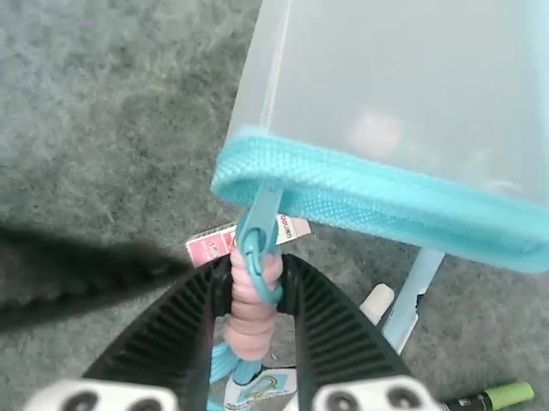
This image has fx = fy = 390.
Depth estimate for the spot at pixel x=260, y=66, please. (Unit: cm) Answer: roughly 19.7 centimetres
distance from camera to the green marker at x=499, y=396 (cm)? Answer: roughly 21.2 centimetres
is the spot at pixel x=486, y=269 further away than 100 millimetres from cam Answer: yes
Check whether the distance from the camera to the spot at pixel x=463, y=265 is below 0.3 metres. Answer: yes
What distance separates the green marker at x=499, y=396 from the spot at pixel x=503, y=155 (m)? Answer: roughly 0.133 metres
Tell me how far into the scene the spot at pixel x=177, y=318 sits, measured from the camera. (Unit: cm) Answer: roughly 9.8 centimetres
